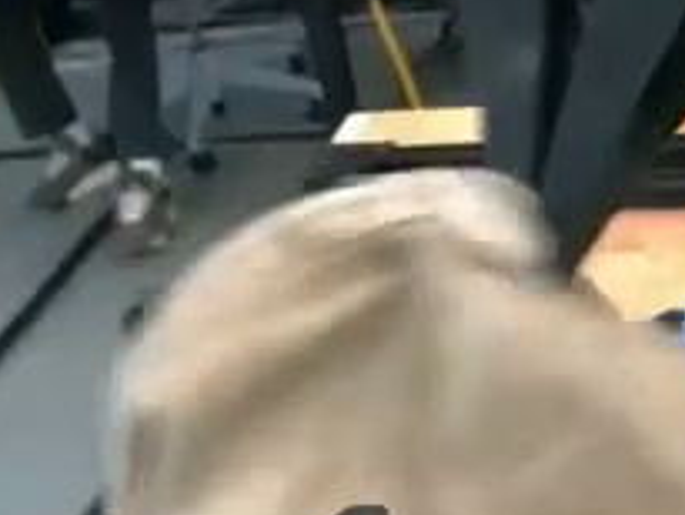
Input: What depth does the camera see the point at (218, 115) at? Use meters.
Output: 3.15
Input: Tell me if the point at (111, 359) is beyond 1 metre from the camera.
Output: yes
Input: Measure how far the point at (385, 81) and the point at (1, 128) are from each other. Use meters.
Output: 1.49
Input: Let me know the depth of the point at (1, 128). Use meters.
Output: 3.49
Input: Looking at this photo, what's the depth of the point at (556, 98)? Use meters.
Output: 0.20
